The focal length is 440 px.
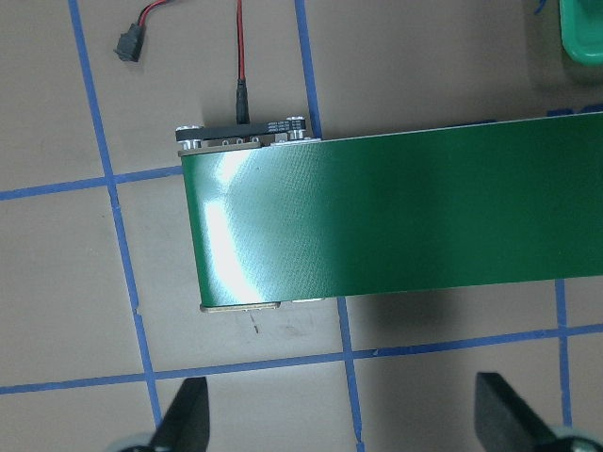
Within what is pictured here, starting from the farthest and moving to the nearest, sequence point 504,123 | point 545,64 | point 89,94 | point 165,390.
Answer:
point 165,390, point 89,94, point 545,64, point 504,123

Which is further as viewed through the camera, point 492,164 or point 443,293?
point 443,293

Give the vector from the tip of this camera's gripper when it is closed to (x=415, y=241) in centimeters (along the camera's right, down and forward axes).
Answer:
(9.2, -4.5, 25.0)

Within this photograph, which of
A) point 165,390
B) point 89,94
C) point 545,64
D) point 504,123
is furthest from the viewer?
point 165,390

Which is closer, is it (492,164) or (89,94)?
(492,164)

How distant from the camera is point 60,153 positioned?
493 mm

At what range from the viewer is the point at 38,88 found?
0.483 m

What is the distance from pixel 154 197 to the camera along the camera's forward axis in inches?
19.46

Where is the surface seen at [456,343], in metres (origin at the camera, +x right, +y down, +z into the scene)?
(0.174, 0.132, 0.498)

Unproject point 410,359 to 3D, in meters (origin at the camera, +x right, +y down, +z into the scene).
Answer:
(0.123, 0.152, 0.505)

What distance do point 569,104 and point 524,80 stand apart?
2.09 inches

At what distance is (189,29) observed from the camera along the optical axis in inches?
18.27

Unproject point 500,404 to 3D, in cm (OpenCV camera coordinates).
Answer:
(5.6, 5.1, 12.5)

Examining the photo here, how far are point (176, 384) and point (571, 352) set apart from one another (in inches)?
18.10

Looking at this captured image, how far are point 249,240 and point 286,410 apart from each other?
0.767ft

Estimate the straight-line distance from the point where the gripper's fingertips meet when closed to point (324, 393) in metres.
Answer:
0.384

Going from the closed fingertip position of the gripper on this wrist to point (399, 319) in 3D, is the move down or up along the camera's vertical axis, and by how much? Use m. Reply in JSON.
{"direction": "down", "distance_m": 0.047}

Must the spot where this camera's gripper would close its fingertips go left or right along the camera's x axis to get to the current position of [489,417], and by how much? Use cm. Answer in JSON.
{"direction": "right", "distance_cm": 4.4}

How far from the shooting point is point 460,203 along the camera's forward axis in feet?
1.322

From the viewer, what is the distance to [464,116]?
460 millimetres

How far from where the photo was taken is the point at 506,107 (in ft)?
1.495

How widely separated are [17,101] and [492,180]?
510 millimetres

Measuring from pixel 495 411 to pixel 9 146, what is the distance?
556 millimetres

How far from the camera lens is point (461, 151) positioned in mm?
396

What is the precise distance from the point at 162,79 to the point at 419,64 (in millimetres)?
275

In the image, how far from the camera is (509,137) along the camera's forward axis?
392 mm
